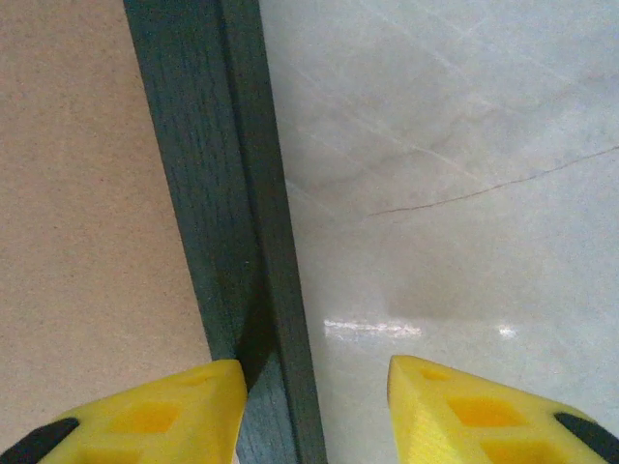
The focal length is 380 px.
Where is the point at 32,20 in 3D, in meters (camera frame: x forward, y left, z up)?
(0.098, 0.071, 0.055)

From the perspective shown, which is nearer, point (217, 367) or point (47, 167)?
point (217, 367)

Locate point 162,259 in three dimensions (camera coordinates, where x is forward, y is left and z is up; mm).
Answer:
(115, 43, -8)

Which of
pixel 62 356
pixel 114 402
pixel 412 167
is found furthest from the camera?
pixel 62 356

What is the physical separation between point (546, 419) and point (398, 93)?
7.0 centimetres

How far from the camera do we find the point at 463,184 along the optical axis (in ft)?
0.300

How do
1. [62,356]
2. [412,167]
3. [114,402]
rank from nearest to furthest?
1. [114,402]
2. [412,167]
3. [62,356]

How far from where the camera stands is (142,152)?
0.105 metres

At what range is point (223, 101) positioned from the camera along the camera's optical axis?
0.073m

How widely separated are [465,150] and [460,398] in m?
0.054

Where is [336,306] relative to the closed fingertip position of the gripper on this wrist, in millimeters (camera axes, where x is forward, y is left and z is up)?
(17, -7, 14)

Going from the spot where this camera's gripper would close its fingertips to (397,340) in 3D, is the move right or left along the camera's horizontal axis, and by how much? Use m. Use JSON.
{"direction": "right", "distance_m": 0.025}

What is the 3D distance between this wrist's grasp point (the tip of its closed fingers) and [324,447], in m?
0.039

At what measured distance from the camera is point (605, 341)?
9.8 cm

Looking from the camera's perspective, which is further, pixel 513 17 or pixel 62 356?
pixel 62 356

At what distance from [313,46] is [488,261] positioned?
2.69 inches

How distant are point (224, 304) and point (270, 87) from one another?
0.051m

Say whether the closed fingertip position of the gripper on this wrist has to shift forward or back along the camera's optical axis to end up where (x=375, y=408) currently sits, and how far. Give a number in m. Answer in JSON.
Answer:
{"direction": "forward", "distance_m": 0.027}

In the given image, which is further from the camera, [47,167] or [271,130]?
[47,167]

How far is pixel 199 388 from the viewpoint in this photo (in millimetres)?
74

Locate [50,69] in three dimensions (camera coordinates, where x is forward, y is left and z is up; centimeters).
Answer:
(10.1, 6.9, 4.4)

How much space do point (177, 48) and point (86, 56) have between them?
0.041m

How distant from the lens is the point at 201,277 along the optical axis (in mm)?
92

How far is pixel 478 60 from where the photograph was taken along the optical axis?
82mm

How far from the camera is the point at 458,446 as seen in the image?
0.055 m

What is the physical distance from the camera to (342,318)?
11.1 cm
